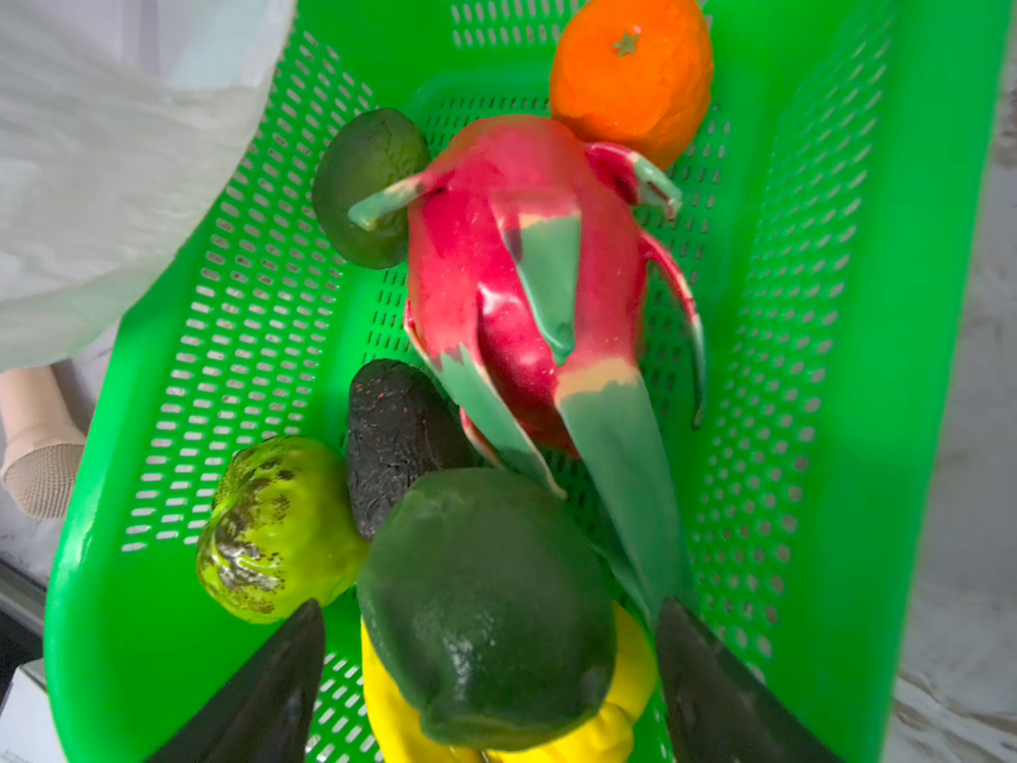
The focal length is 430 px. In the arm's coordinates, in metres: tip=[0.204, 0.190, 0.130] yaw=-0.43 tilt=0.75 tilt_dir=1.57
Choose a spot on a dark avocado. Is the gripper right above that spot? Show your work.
Dark avocado: at (399, 430)
Where the gripper would land: (486, 622)
Error right in the picture: about -0.060 m
Error up in the picture: about 0.045 m
Picture right, in the arm's axes = (cos(yaw), sin(yaw)) = (cos(-0.43), sin(-0.43)) = (0.909, -0.417)
Picture up, in the arm's axes = (-sin(yaw), cos(yaw)) = (0.417, 0.909)
Move = error right * picture right + error up * picture up = -0.060 * (0.909, -0.417) + 0.045 * (0.417, 0.909) = (-0.036, 0.066) m
New position = tip + move = (0.204, 0.190) + (-0.036, 0.066) = (0.168, 0.256) m
Distance to move = sqrt((-0.036)^2 + 0.066^2) = 0.075 m
Lined up (within 0.02 m)? 0.075 >= 0.02, so no
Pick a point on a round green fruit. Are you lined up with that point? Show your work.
Round green fruit: at (485, 595)
Where the gripper would land: (486, 622)
Error right in the picture: about -0.001 m
Error up in the picture: about 0.004 m
Picture right, in the arm's axes = (cos(yaw), sin(yaw)) = (cos(-0.43), sin(-0.43)) = (0.909, -0.417)
Picture up, in the arm's axes = (-sin(yaw), cos(yaw)) = (0.417, 0.909)
Move = error right * picture right + error up * picture up = -0.001 * (0.909, -0.417) + 0.004 * (0.417, 0.909) = (0.001, 0.004) m
New position = tip + move = (0.204, 0.190) + (0.001, 0.004) = (0.205, 0.194) m
Distance to move = sqrt(0.001^2 + 0.004^2) = 0.004 m
Lined up (within 0.02 m)? 0.004 < 0.02, so yes
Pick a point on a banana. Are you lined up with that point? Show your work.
Banana: at (616, 733)
Where the gripper would land: (486, 622)
Error right in the picture: about 0.021 m
Error up in the picture: about -0.042 m
Picture right, in the arm's axes = (cos(yaw), sin(yaw)) = (cos(-0.43), sin(-0.43)) = (0.909, -0.417)
Picture up, in the arm's axes = (-sin(yaw), cos(yaw)) = (0.417, 0.909)
Move = error right * picture right + error up * picture up = 0.021 * (0.909, -0.417) + (-0.042) * (0.417, 0.909) = (0.002, -0.047) m
New position = tip + move = (0.204, 0.190) + (0.002, -0.047) = (0.206, 0.143) m
Distance to move = sqrt(0.002^2 + (-0.047)^2) = 0.047 m
Lined up (within 0.02 m)? 0.047 >= 0.02, so no
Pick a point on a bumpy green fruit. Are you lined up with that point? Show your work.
Bumpy green fruit: at (276, 528)
Where the gripper would land: (486, 622)
Error right in the picture: about -0.099 m
Error up in the picture: about 0.010 m
Picture right, in the arm's axes = (cos(yaw), sin(yaw)) = (cos(-0.43), sin(-0.43)) = (0.909, -0.417)
Picture up, in the arm's axes = (-sin(yaw), cos(yaw)) = (0.417, 0.909)
Move = error right * picture right + error up * picture up = -0.099 * (0.909, -0.417) + 0.010 * (0.417, 0.909) = (-0.086, 0.050) m
New position = tip + move = (0.204, 0.190) + (-0.086, 0.050) = (0.118, 0.240) m
Distance to move = sqrt((-0.086)^2 + 0.050^2) = 0.099 m
Lined up (within 0.02 m)? 0.099 >= 0.02, so no
